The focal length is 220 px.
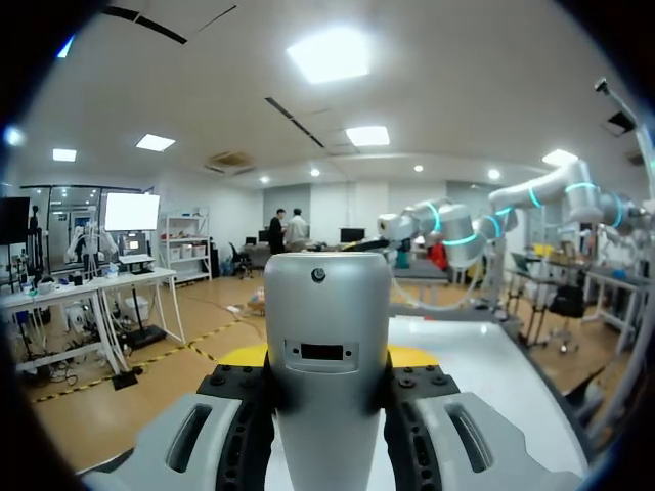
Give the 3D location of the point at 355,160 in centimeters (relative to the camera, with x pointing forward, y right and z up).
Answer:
(394.5, 45.2, 181.6)

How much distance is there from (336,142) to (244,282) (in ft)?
11.091

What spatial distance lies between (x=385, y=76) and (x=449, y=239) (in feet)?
6.591

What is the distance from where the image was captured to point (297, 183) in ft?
18.391

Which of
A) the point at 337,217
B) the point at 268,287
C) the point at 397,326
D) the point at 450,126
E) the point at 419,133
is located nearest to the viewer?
the point at 268,287

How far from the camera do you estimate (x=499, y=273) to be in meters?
1.805

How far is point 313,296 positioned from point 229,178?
568.9 cm

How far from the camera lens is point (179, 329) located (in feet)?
5.219

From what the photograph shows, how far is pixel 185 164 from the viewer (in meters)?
3.509

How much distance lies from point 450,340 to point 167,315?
3136 millimetres

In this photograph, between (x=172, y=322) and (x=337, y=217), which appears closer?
(x=172, y=322)

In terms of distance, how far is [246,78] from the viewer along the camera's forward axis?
151.4cm

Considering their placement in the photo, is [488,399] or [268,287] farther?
[488,399]

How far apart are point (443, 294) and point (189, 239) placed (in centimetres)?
521.7

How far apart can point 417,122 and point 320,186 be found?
3447 mm

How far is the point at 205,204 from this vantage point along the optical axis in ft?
14.782

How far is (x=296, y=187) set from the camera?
564.3 centimetres

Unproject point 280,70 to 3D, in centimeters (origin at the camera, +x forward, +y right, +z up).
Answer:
(147.9, -49.3, 175.4)

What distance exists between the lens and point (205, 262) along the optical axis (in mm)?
4515

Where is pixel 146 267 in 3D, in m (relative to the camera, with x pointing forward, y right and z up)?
(1.519, -1.789, -0.139)

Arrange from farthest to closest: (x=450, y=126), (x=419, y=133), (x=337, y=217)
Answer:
1. (x=337, y=217)
2. (x=419, y=133)
3. (x=450, y=126)

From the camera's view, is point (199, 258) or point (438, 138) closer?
point (438, 138)

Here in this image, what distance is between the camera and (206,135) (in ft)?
8.416
